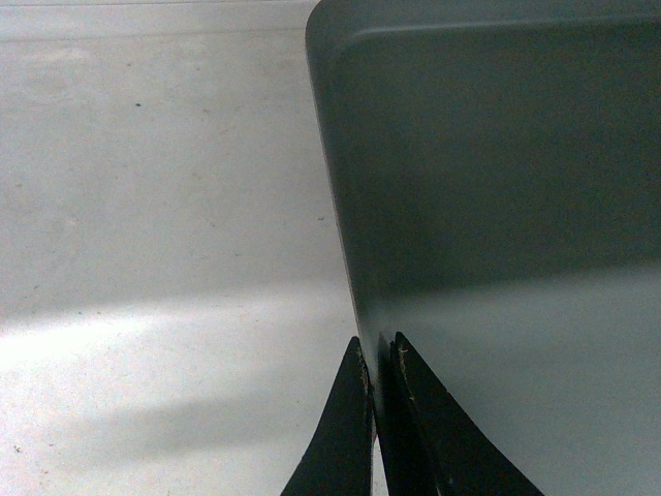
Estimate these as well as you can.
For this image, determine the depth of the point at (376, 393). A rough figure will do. 9 cm
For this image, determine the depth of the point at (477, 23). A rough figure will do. 17 cm
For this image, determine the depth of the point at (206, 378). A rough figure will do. 18 cm
